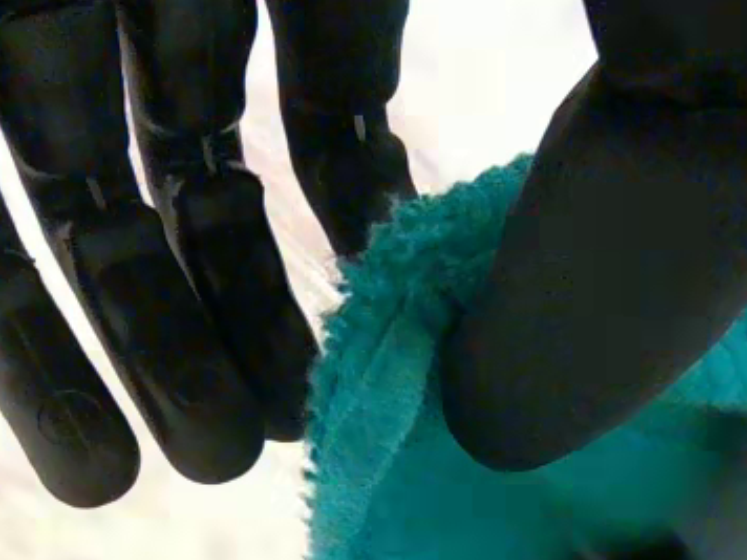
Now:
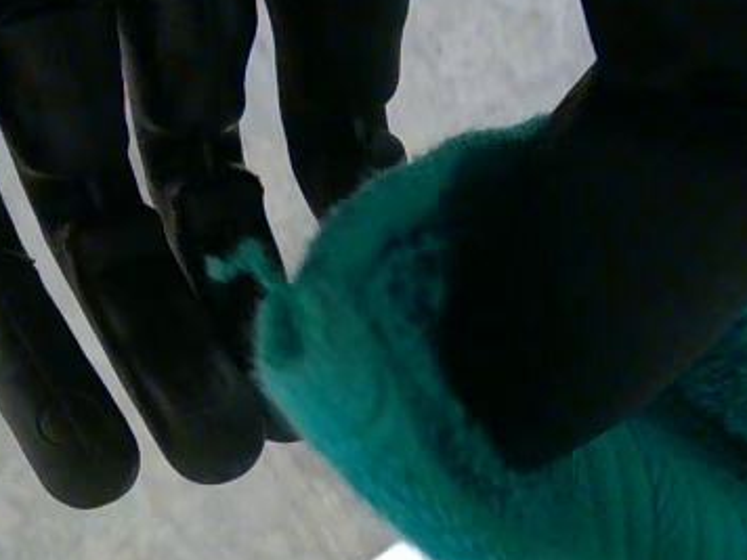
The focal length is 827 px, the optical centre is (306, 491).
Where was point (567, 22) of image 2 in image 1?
out of view
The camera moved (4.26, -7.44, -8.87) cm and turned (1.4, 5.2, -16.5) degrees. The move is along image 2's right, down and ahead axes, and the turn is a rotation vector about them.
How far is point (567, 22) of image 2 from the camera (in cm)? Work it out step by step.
In image 1: out of view, so can't triangulate
Estimated depth ≈ 79.9 cm
